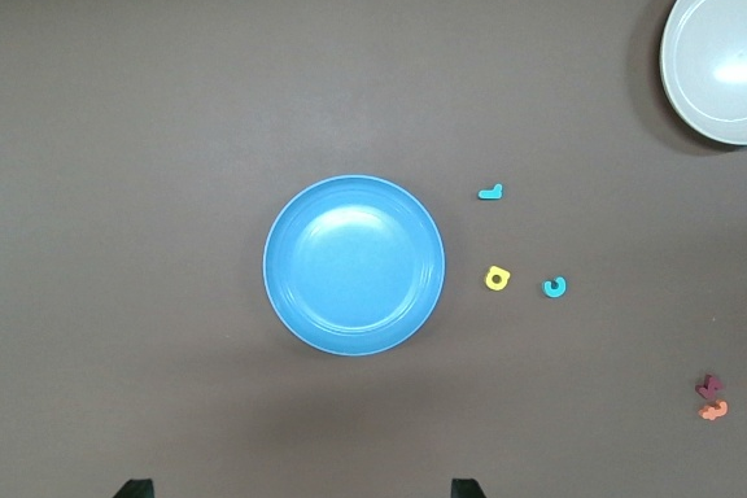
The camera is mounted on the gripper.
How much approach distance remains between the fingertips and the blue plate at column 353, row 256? 41 centimeters
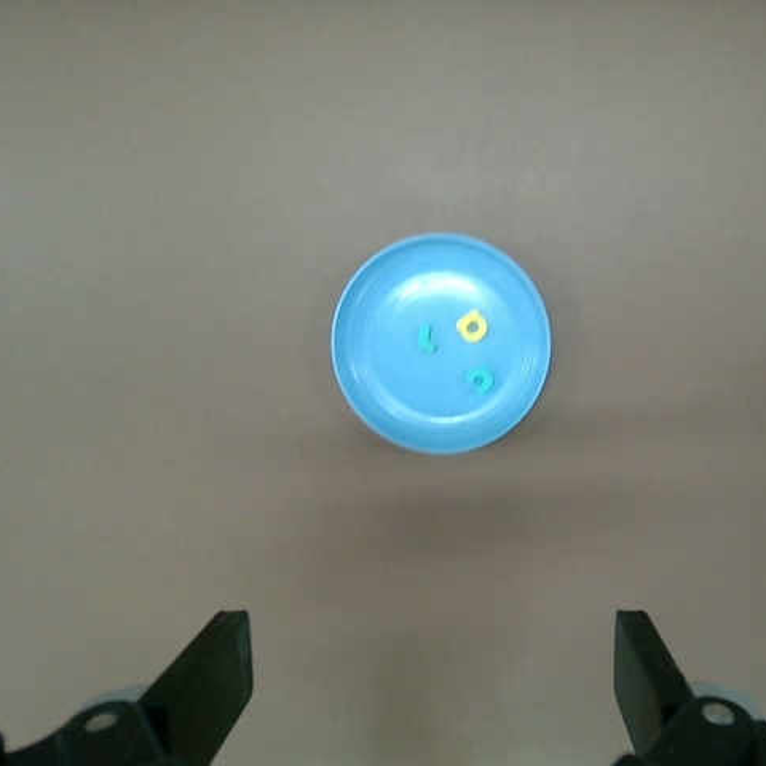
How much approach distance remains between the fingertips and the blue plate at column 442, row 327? 42 centimeters
